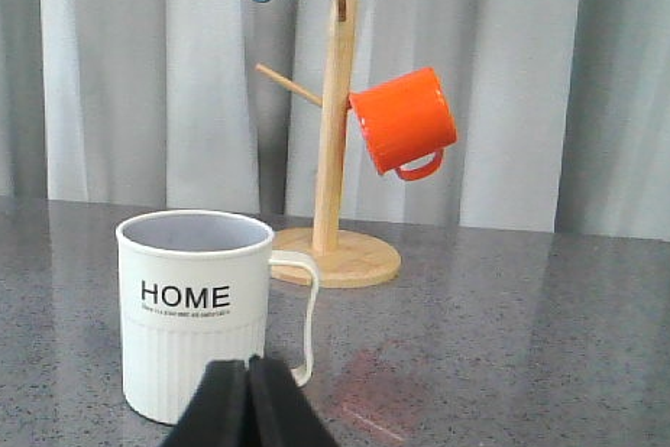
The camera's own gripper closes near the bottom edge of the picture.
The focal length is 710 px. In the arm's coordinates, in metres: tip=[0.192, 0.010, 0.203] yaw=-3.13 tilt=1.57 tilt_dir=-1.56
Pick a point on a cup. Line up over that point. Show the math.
Cup: pixel (198, 316)
Spot straight below the gripper: below the picture
Offset right in the picture ≈ -0.027 m
Offset up in the picture ≈ 0.215 m
Picture right, in the arm's axes = (cos(yaw), sin(yaw)) = (cos(-3.13), sin(-3.13)) = (-1.000, -0.012)
Picture up, in the arm's axes = (-sin(yaw), cos(yaw)) = (0.012, -1.000)
Move = offset right * picture right + offset up * picture up = -0.027 * (-1.000, -0.012) + 0.215 * (0.012, -1.000) = (0.030, -0.215) m
Target = tip + move = (0.192, 0.010) + (0.030, -0.215) = (0.222, -0.205) m
Length of the move = sqrt(0.030^2 + (-0.215)^2) = 0.217 m
Already lined up (within 0.02 m)? 0.217 >= 0.02, so no
